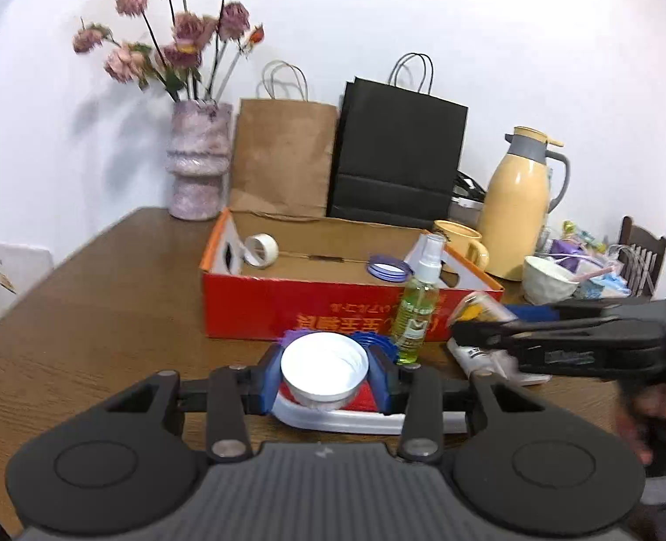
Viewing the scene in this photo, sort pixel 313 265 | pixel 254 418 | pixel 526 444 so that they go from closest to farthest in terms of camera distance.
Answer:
pixel 526 444
pixel 254 418
pixel 313 265

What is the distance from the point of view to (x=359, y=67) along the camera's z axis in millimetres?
627

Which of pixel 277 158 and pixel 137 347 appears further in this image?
pixel 277 158

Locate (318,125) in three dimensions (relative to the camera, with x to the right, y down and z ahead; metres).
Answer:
(-0.027, -0.294, 0.620)

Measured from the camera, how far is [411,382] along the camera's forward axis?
101mm

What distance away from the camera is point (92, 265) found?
0.376m

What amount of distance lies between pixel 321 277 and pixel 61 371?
35.8cm

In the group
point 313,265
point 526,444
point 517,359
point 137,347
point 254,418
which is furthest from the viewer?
point 313,265

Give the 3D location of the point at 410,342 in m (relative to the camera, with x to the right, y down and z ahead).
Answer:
(0.073, 0.068, 0.298)

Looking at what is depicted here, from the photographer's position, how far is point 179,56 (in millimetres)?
410

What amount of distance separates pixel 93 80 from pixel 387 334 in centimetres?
85.4

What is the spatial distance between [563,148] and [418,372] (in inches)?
39.99

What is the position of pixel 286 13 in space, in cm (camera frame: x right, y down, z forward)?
(-9.8, -56.7, 55.3)

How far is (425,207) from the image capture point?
0.662 m

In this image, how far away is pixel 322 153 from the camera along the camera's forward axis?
0.635 metres

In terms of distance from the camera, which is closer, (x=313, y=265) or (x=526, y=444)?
(x=526, y=444)

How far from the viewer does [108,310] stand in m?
0.300

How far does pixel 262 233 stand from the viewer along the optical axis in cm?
49.6

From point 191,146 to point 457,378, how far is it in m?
0.571

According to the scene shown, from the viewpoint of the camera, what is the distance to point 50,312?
10.37 inches

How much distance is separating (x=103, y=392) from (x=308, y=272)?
33.1 cm

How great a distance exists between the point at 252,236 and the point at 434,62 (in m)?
0.590

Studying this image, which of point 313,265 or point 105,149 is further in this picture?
point 105,149
